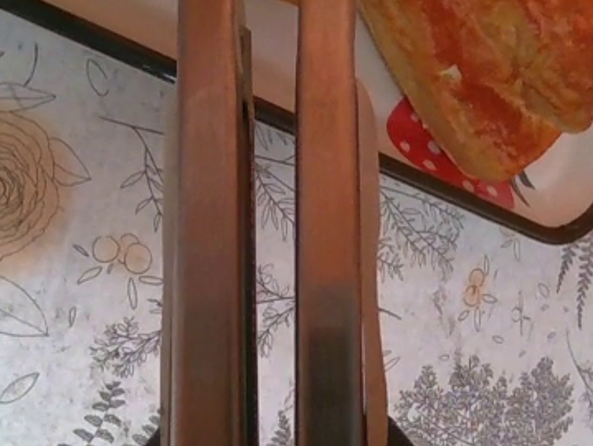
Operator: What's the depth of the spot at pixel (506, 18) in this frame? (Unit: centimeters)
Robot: Approximately 22.1 centimeters.
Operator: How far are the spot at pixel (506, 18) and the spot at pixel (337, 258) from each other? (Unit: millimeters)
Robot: Approximately 171 millimeters.
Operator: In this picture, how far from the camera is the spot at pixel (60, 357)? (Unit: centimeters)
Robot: Approximately 18.2 centimeters.
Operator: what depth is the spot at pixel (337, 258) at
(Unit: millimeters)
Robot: Approximately 80 millimeters.
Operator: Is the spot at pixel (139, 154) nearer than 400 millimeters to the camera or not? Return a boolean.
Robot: True
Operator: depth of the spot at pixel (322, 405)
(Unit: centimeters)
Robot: Approximately 7.6 centimeters.
